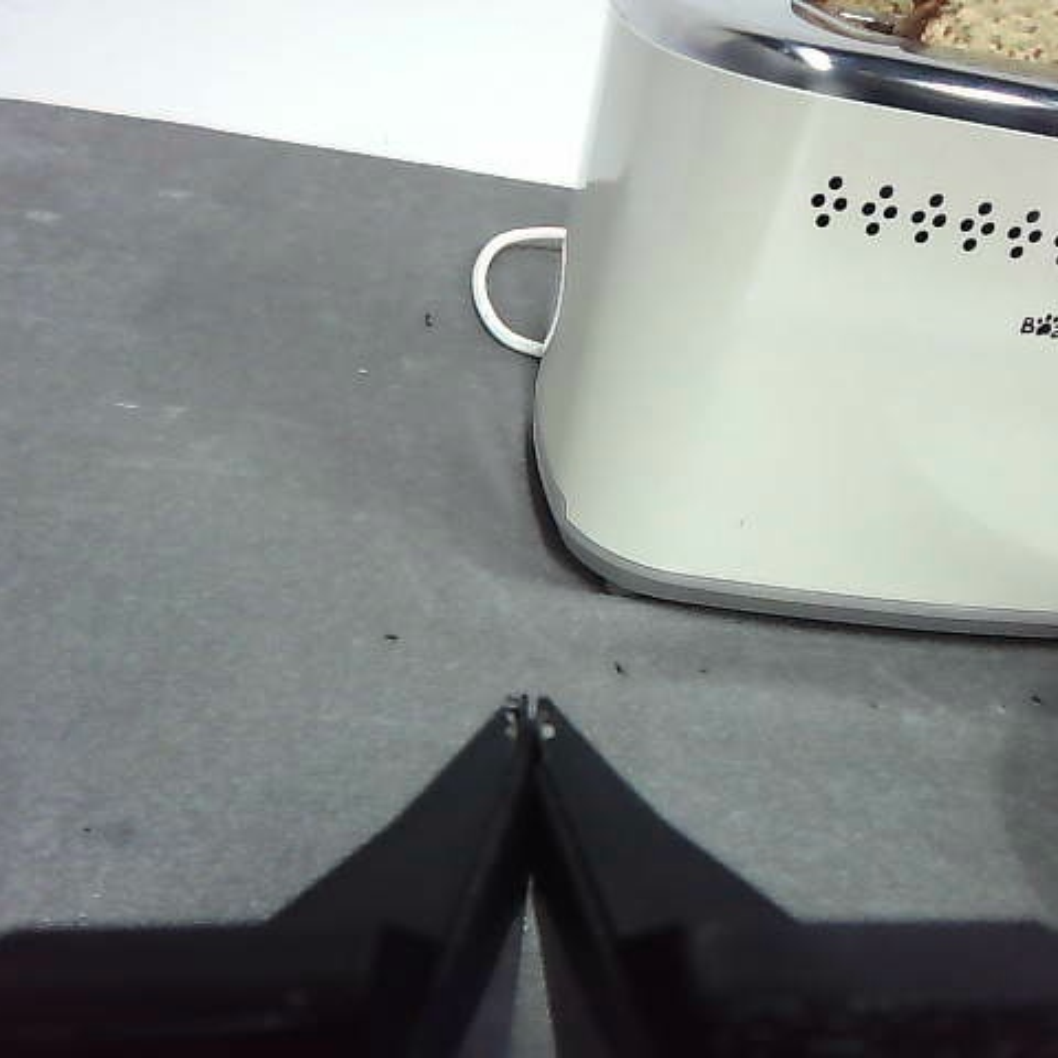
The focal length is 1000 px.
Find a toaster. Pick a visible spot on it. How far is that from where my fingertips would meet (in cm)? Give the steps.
Where the fingertips would meet: pixel (527, 732), depth ≈ 13.3 cm
Toaster: pixel (880, 362), depth ≈ 28.2 cm
Ahead = object depth - fingertip depth = 28.2 - 13.3 = 14.9 cm
Right of the fingertips ≈ 9.9 cm
Down from the fingertips ≈ -7.4 cm
Straight-line distance = sqrt(ahead^2 + right^2 + down^2) = sqrt(14.9^2 + 9.9^2 + (-7.4)^2) = 19.4 cm
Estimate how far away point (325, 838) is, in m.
0.253
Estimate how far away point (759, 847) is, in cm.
27.2
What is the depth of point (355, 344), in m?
0.479
